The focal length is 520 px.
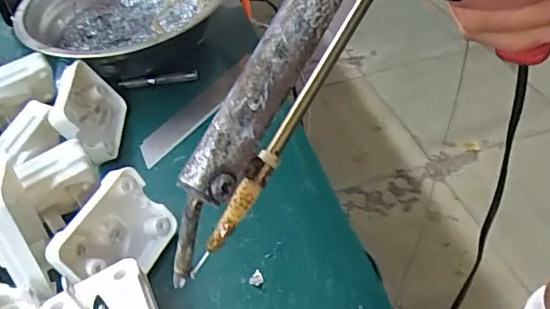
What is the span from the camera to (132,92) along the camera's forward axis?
1.036 ft

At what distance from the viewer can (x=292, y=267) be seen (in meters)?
0.216

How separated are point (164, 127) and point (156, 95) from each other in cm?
3.4

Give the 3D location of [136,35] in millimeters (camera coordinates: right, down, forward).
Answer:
(-95, -81, 352)

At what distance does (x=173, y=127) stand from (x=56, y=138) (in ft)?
0.197

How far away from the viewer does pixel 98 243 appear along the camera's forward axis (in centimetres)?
21.3

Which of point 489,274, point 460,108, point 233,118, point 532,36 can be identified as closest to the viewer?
point 233,118

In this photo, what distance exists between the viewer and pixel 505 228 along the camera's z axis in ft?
3.732

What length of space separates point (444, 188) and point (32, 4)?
1014 millimetres

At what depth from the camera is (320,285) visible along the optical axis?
0.210m

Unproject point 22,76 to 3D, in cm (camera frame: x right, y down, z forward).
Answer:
(-13.9, -4.3, 28.5)

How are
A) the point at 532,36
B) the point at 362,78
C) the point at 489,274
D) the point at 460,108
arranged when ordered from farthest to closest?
the point at 362,78 > the point at 460,108 > the point at 489,274 > the point at 532,36

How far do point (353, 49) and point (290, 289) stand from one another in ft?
4.926

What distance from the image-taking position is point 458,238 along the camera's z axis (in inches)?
43.36

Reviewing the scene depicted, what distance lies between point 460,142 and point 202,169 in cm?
123.3

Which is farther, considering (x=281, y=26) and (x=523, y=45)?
(x=523, y=45)

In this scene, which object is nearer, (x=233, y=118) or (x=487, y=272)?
(x=233, y=118)

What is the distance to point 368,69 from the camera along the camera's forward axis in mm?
1557

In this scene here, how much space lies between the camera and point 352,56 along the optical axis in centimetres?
162.8

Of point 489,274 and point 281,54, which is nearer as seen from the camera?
point 281,54

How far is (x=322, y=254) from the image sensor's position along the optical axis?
0.219m

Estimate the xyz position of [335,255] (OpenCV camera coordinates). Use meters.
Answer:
(0.025, 0.042, 0.217)

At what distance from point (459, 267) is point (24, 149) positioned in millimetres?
977
